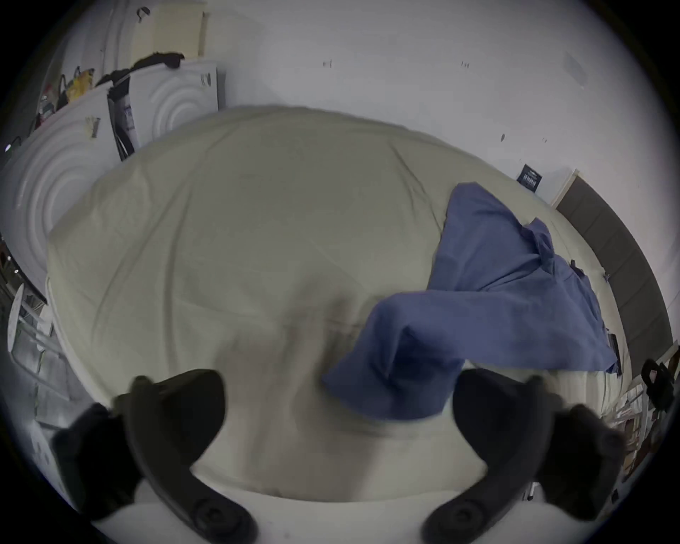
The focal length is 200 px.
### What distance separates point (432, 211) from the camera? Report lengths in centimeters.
Depth: 26.8 centimeters.

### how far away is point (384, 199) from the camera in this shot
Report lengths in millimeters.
Estimated at 262 millimeters.

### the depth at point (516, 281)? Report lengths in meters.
Point (516, 281) sits about 0.195 meters away.

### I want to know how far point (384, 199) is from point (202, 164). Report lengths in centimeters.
Looks like 32.5 centimeters.

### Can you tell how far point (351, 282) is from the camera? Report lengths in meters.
0.172 meters, roughly.

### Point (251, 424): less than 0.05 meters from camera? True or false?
False.

